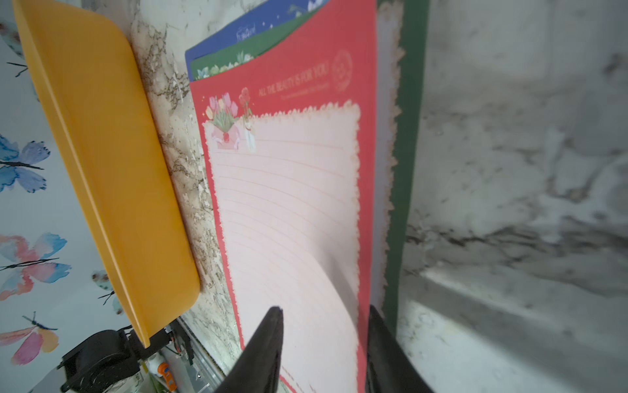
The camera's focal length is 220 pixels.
**Question:** left/right + up/down from the gripper's centerline to the stationery paper located at (288,204)
**Answer:** 0.017 m left, 0.026 m up.

**Question:** how much further does the gripper need to advance to be level with the stationery paper located at (288,204)
**Answer:** Roughly 0.051 m.

